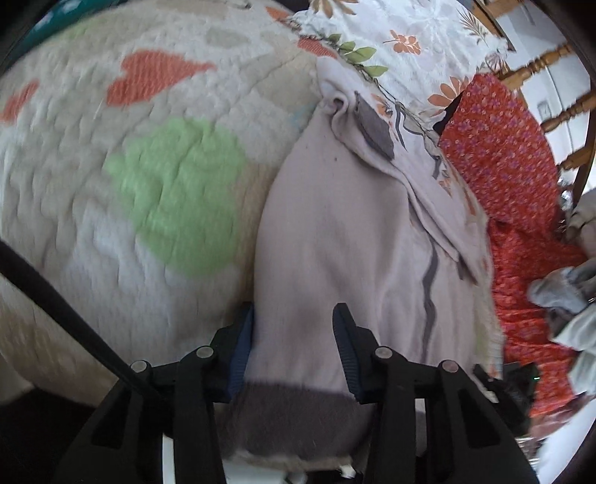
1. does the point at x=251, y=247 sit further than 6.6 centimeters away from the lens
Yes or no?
Yes
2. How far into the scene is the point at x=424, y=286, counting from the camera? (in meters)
0.187 meters
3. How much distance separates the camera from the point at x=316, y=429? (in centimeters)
9.4 centimeters
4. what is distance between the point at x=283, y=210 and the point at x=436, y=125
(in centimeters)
63.4 centimeters
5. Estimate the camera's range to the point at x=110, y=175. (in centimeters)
8.3 centimeters
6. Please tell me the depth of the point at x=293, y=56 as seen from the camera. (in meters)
0.232 meters
